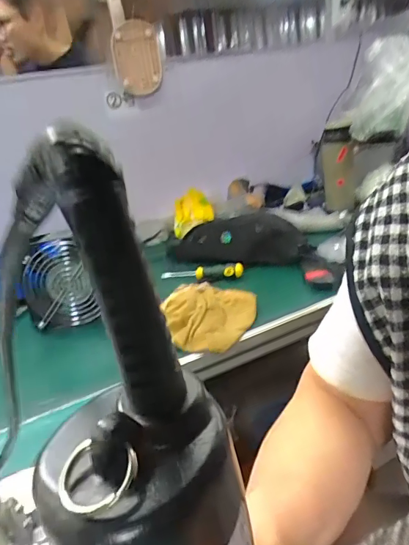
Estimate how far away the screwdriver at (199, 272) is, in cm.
77.7
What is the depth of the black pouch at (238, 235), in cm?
83.5
